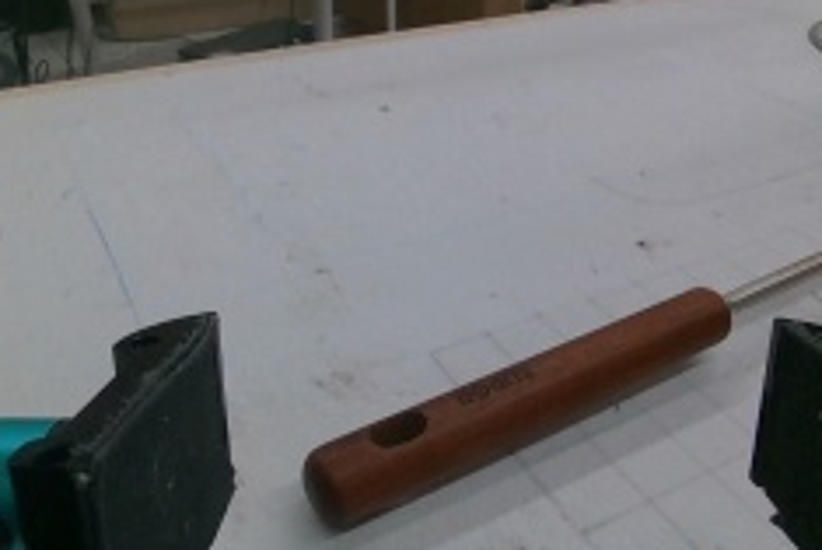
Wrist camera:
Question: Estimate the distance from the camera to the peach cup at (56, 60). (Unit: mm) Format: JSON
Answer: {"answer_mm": null}

Question: Is the brown wooden handle at (515, 401) more than 40 mm in width? Format: JSON
Answer: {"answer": false}

